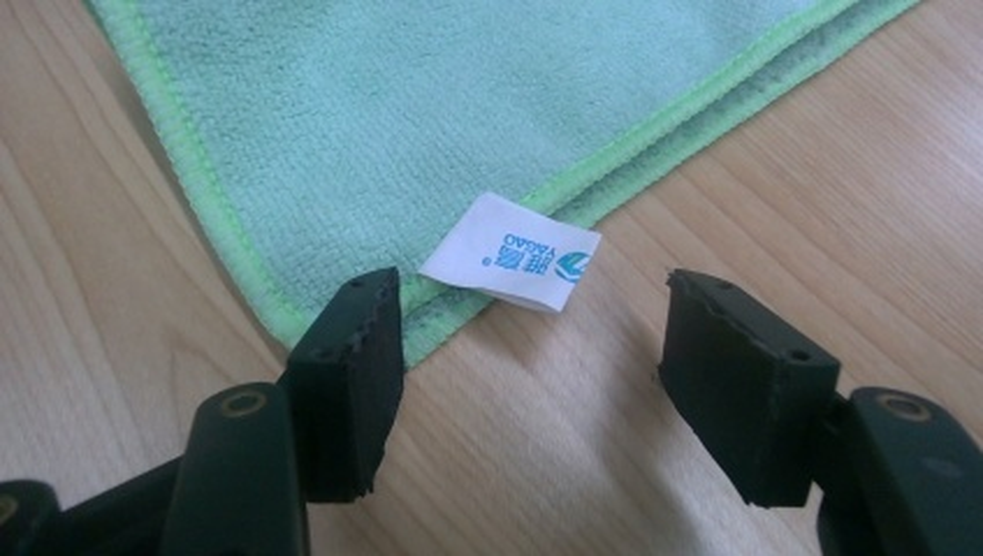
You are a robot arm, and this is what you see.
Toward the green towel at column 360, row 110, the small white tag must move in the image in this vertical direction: up.
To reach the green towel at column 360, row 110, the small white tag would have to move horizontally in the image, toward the left.
